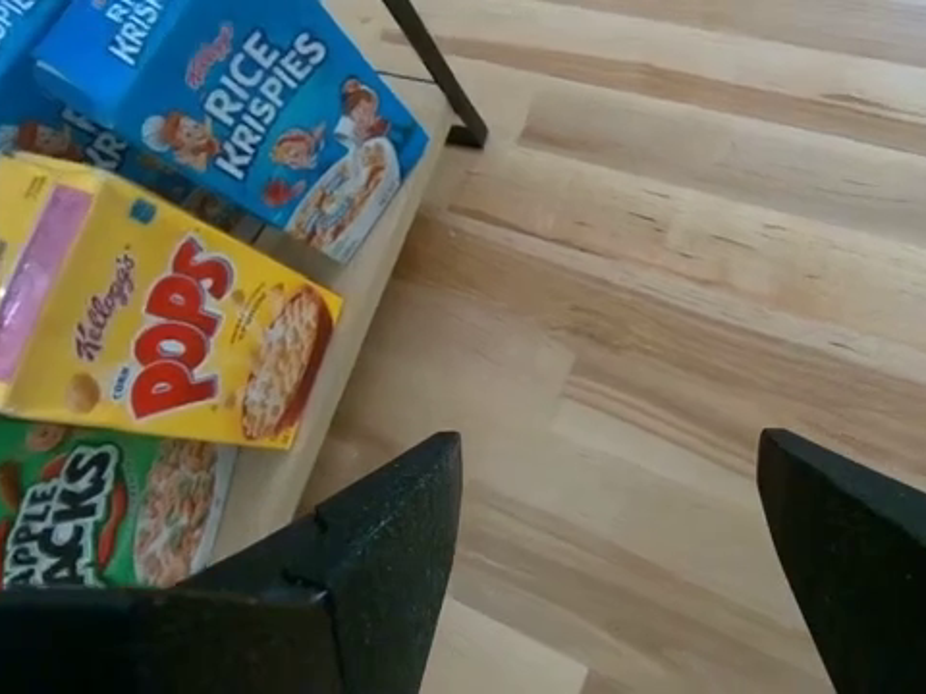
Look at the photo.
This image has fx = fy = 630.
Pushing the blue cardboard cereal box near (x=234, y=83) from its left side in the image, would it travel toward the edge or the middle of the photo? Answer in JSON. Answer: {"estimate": "the middle"}
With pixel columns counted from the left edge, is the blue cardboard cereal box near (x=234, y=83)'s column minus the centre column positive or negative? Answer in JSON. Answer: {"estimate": "negative"}
